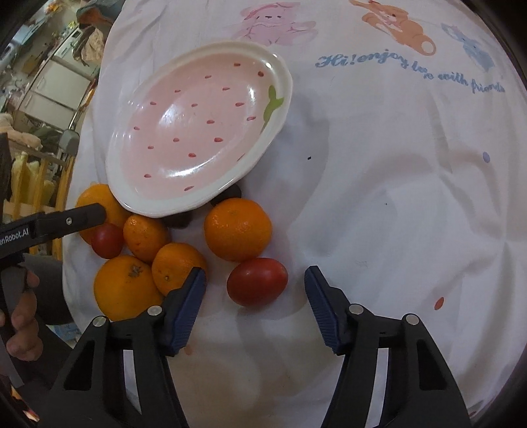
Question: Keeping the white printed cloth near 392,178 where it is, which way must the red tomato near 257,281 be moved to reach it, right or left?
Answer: right

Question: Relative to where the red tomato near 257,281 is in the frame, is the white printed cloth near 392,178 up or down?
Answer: up

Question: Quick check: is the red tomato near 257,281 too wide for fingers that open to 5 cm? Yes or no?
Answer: no

